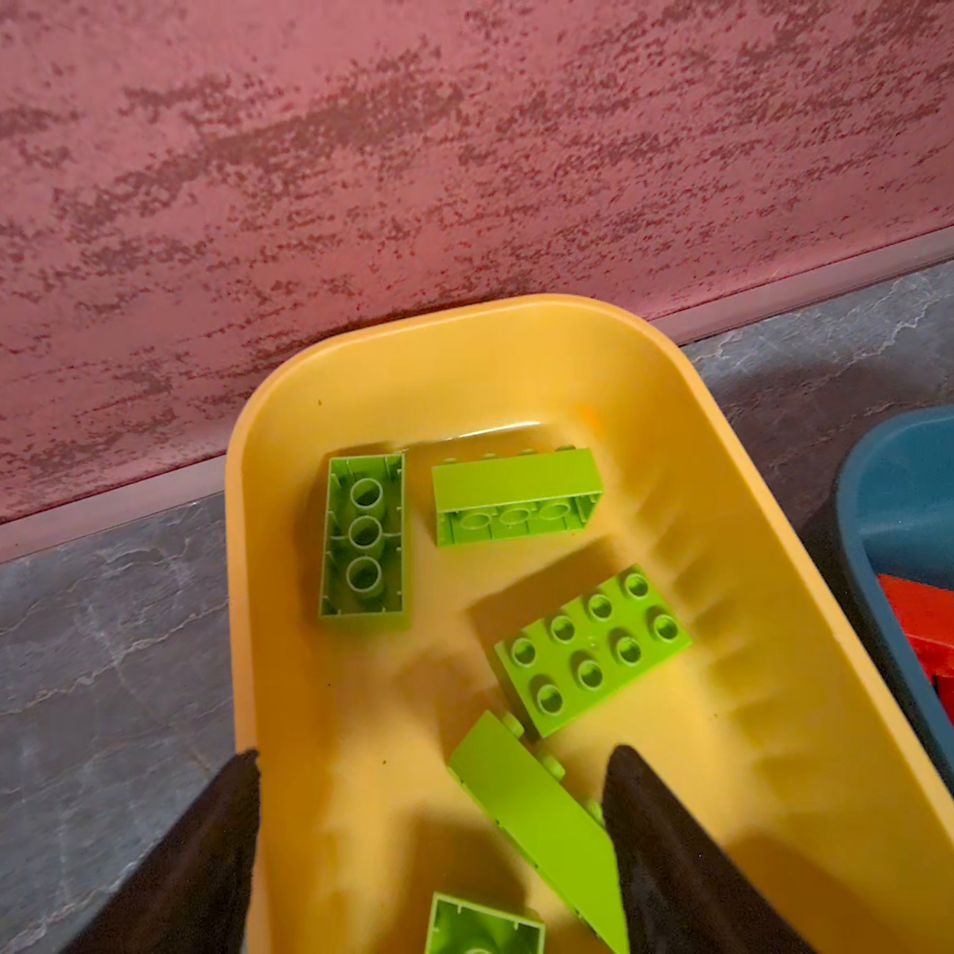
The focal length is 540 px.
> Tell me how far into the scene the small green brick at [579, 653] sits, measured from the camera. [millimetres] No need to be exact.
~185 millimetres
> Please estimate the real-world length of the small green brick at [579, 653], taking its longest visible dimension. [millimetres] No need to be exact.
~63 millimetres
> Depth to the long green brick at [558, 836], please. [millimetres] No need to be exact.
~149 millimetres
